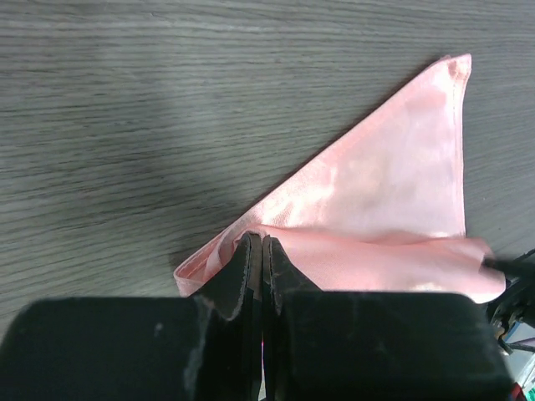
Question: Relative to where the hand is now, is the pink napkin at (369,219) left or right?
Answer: Right.

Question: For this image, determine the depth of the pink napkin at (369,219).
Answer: ~196 millimetres.

